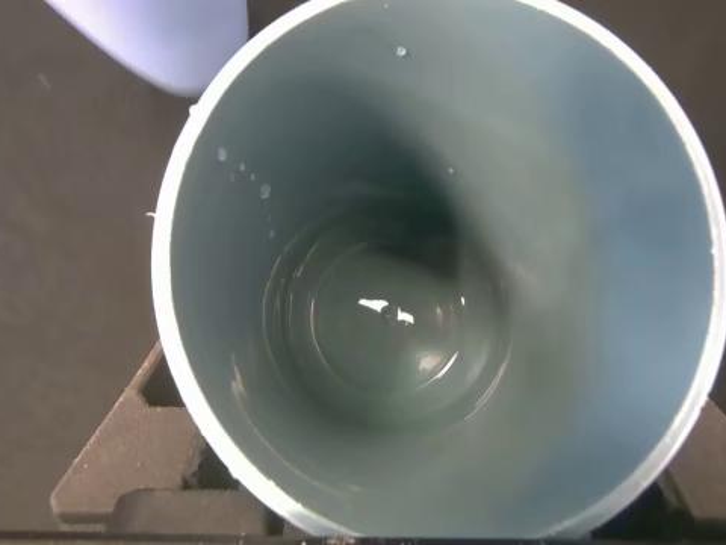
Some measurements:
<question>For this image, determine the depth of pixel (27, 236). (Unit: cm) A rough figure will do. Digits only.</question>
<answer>22</answer>
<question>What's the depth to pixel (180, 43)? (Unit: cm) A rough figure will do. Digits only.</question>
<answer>19</answer>
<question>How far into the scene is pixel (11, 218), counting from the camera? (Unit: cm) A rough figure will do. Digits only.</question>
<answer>23</answer>
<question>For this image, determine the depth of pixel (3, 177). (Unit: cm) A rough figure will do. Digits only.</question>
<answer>23</answer>
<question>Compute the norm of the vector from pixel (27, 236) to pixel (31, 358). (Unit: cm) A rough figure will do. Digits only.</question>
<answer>6</answer>
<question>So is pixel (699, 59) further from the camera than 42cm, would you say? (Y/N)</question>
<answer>N</answer>
